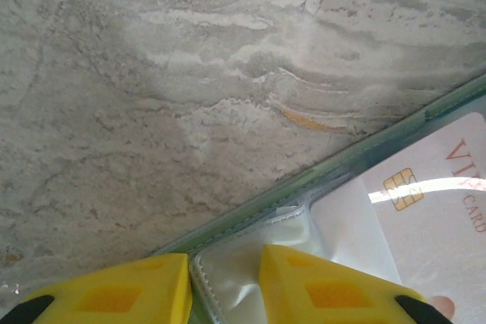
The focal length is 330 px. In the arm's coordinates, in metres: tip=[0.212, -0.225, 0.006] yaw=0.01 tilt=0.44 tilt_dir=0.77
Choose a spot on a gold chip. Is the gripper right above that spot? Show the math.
Gold chip: at (402, 188)
Spot straight below the gripper: (221, 260)
Gap right in the picture ≈ 0.060 m
Gap up in the picture ≈ 0.016 m
Picture right, in the arm's axes = (cos(yaw), sin(yaw)) = (cos(0.01), sin(0.01)) = (1.000, 0.010)
Picture up, in the arm's axes = (-sin(yaw), cos(yaw)) = (-0.010, 1.000)
Move = gap right * picture right + gap up * picture up = 0.060 * (1.000, 0.010) + 0.016 * (-0.010, 1.000) = (0.060, 0.017) m
Target = tip + move = (0.212, -0.225) + (0.060, 0.017) = (0.272, -0.208) m
Distance to move = sqrt(0.060^2 + 0.017^2) = 0.062 m
Lined up (within 0.02 m)? 0.062 >= 0.02, so no
